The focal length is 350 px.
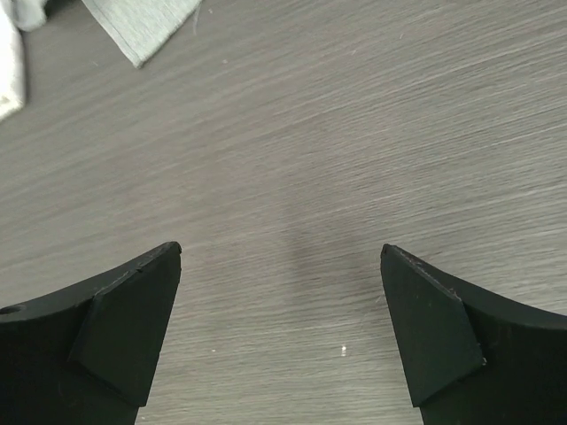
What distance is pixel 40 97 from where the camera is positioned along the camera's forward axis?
0.415 m

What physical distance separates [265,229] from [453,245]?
0.142 metres

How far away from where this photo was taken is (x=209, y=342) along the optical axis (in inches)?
11.38

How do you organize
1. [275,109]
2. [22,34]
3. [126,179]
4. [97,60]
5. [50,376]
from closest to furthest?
[50,376], [275,109], [126,179], [97,60], [22,34]

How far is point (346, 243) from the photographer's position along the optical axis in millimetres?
264

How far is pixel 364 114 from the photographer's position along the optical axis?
0.275 m

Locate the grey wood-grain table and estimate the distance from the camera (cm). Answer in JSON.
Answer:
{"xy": [354, 133], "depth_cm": 27.5}

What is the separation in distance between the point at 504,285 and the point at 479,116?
0.119 meters

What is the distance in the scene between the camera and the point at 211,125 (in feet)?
1.061

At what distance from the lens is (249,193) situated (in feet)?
0.980

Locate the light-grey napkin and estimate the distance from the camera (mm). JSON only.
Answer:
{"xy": [143, 21], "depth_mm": 376}

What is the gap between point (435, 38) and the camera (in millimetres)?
266

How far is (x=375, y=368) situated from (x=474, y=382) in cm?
18.3

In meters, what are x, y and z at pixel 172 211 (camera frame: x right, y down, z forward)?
(-0.105, -0.001, 0.323)

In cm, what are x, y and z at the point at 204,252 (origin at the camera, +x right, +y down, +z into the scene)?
(-7.1, 3.6, 30.4)

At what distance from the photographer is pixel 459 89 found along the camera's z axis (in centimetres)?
25.4

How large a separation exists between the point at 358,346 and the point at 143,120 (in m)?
0.293

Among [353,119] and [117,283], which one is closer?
[117,283]

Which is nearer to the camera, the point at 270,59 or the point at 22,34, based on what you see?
the point at 270,59
